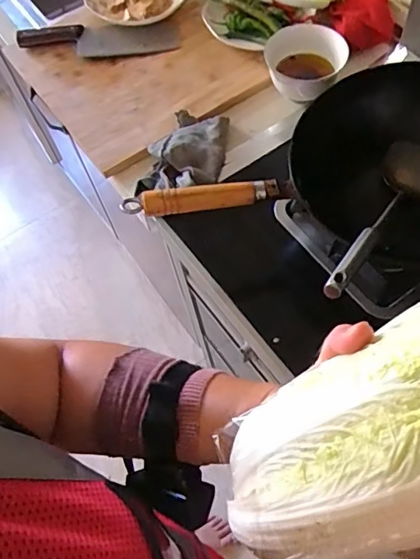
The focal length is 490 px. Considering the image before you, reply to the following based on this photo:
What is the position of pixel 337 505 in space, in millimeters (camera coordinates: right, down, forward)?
(66, 116, 246)

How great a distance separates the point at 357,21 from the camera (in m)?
0.876

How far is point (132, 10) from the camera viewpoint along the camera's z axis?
949mm

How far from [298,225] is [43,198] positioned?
127.3 cm

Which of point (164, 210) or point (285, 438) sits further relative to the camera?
point (164, 210)

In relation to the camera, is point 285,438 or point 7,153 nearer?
point 285,438

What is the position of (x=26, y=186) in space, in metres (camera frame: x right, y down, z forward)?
(-0.676, -0.341, 1.864)

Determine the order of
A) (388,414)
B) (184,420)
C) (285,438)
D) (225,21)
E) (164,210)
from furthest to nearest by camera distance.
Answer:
1. (225,21)
2. (164,210)
3. (184,420)
4. (285,438)
5. (388,414)

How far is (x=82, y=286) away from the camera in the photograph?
5.114ft

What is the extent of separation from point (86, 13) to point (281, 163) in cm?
48.5

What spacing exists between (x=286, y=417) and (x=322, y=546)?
2.74 inches

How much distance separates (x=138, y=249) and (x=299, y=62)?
3.565ft

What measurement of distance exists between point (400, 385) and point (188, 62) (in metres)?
0.782

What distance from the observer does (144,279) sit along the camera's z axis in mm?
1492

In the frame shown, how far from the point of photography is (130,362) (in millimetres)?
393

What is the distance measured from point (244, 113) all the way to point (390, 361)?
0.679 meters

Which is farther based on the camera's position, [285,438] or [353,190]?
[353,190]

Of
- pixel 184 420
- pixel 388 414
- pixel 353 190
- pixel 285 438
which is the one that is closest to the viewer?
pixel 388 414

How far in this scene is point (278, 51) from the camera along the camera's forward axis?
83.6cm

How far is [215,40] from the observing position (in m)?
0.911

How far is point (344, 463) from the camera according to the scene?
252 millimetres

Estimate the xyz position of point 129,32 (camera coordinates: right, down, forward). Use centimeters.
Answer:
(-14.7, -45.4, 93.4)

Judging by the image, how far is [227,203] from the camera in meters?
0.603
